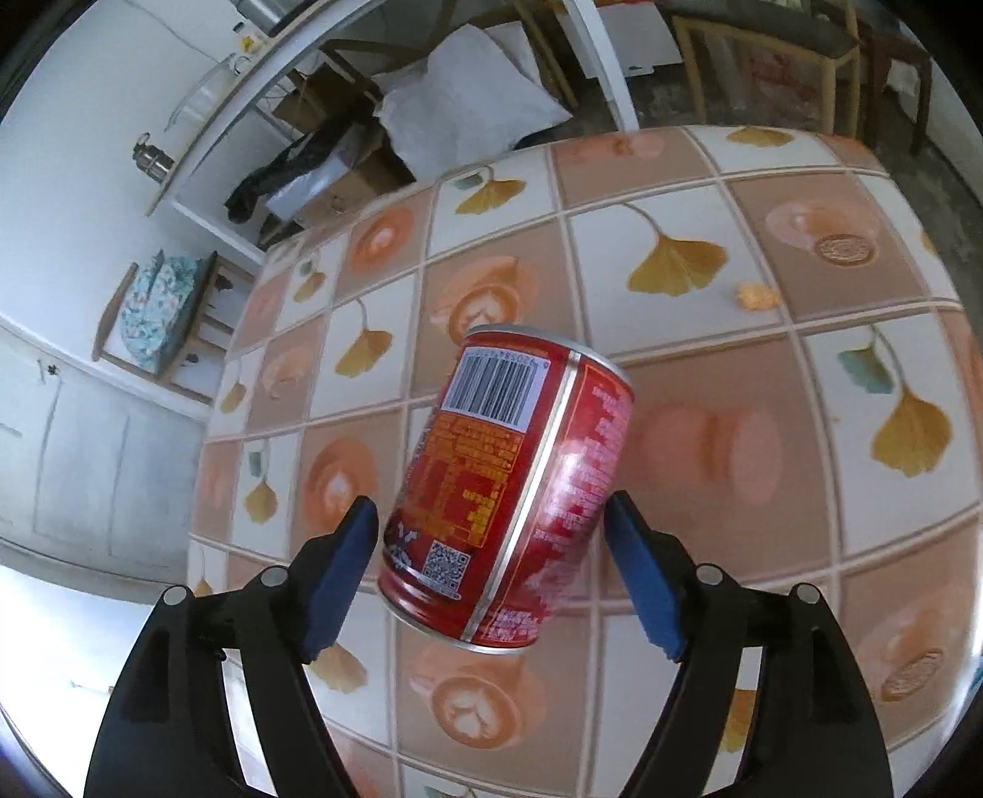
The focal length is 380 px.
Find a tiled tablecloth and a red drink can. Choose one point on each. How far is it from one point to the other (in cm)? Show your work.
Tiled tablecloth: at (768, 430), depth ≈ 11.0 cm
Red drink can: at (510, 485), depth ≈ 9.0 cm
Offset in the image plane ≈ 9.8 cm
Depth offset = 11.0 − 9.0 = 2.0 cm
Total distance = √(offset in the image plane² + depth offset²) = √(9.8² + 2.0²) = 10.0 cm
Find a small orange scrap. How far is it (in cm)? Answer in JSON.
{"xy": [759, 296], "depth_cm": 12.6}
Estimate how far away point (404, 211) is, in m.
0.273
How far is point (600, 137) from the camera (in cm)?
20.2
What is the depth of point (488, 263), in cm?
20.5
